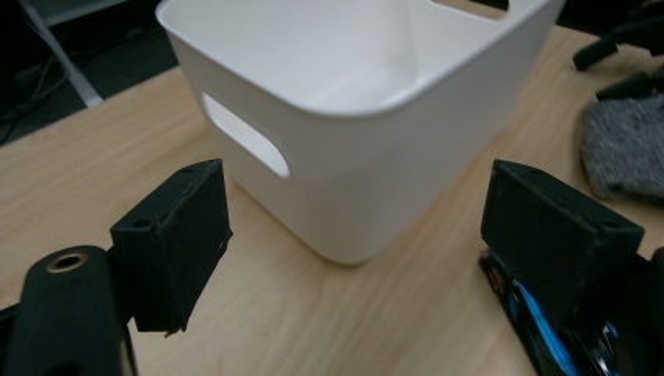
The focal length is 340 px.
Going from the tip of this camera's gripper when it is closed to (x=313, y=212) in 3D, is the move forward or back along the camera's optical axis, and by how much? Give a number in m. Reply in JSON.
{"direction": "forward", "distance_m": 0.093}

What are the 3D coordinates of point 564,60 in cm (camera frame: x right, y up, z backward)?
(29.5, 16.0, -42.3)

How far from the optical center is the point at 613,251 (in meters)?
0.065

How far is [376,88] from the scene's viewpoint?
14.63 inches

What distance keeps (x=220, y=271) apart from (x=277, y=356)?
0.253 feet

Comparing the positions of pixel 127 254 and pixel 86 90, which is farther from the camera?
pixel 86 90

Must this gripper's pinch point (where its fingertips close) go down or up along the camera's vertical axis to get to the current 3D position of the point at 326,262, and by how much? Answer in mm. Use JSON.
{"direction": "down", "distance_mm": 50}

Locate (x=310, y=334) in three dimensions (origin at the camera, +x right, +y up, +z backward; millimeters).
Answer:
(-13, -96, -221)

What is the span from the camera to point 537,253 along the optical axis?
0.261 feet

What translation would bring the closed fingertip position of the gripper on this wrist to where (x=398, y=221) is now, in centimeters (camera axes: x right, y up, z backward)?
(3.6, -1.7, -12.1)

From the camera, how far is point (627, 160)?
0.883 feet

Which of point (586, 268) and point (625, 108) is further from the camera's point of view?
point (625, 108)

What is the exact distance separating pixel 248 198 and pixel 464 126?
0.183 m

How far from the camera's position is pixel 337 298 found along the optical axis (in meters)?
0.237

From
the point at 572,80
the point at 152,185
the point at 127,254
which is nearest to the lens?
the point at 127,254

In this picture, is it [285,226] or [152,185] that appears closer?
[285,226]

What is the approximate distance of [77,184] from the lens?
0.317 metres

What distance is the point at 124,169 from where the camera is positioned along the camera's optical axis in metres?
0.326

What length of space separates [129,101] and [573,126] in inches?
19.38

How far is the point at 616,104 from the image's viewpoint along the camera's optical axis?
0.324 meters

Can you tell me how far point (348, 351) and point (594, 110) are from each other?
0.318m

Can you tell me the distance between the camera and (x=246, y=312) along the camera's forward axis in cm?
23.2

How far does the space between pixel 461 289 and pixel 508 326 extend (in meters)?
0.036

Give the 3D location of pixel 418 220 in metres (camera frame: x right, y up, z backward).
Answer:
(0.072, -0.027, -0.275)

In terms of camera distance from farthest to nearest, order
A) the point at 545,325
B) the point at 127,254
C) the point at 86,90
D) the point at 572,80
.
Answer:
the point at 86,90, the point at 572,80, the point at 545,325, the point at 127,254

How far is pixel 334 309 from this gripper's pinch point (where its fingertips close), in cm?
14.2
